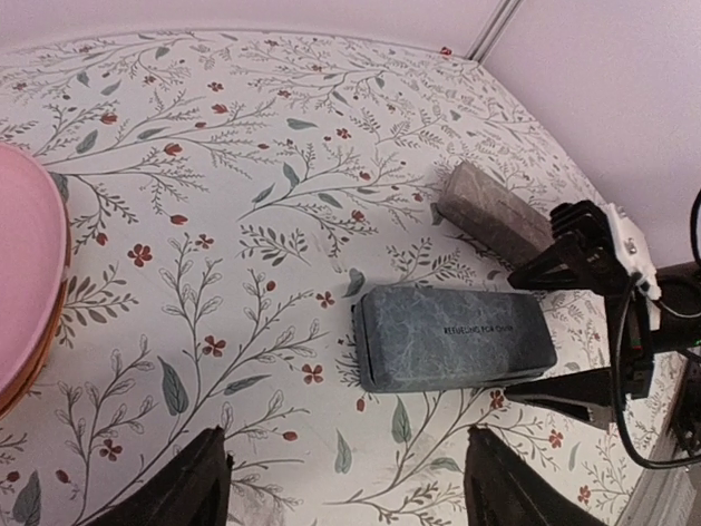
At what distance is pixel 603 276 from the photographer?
0.535 feet

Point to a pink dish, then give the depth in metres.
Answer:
(20, 285), 0.161 metres

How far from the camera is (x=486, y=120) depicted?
0.537 meters

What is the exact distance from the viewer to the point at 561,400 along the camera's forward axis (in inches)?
7.71

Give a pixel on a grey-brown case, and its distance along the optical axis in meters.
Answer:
[494, 213], 0.336 meters

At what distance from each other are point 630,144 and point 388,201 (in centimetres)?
54.7

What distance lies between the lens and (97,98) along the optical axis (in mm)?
278

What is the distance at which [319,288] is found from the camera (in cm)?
26.3

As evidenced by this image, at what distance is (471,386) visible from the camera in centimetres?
24.8

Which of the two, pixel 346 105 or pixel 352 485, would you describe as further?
pixel 346 105

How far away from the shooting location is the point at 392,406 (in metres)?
0.234

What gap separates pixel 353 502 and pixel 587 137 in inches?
28.63

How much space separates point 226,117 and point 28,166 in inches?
7.36

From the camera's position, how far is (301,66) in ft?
1.390

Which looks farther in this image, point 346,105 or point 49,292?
point 346,105

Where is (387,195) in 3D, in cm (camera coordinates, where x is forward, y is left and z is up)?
(34.4, -3.4, 6.2)

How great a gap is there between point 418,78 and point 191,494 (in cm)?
58.7

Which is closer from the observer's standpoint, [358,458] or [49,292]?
[49,292]

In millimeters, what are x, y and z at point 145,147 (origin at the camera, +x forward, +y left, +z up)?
(270, 168, 94)
